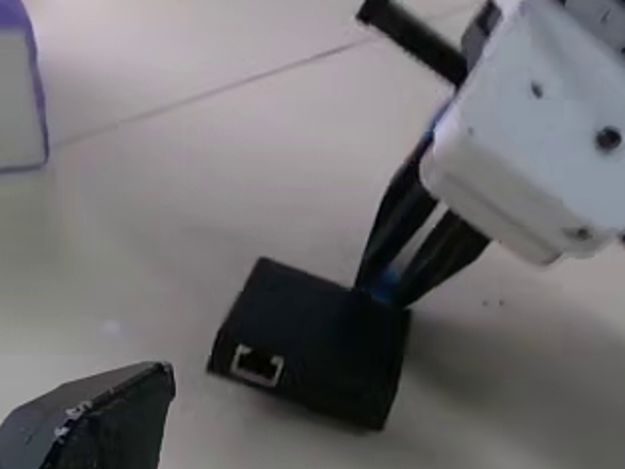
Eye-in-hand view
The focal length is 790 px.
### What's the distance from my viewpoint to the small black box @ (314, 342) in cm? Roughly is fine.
23

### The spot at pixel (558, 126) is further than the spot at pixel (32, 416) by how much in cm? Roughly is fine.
9

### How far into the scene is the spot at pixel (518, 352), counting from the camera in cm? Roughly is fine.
26

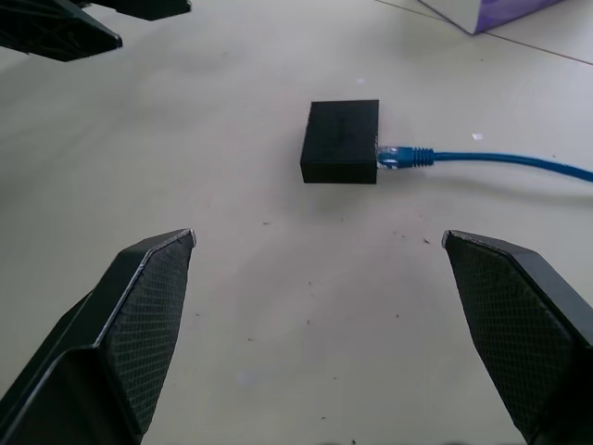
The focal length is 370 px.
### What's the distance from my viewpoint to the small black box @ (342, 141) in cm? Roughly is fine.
21

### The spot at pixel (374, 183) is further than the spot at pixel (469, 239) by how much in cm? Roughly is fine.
11

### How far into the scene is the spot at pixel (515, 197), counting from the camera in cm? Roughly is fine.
17

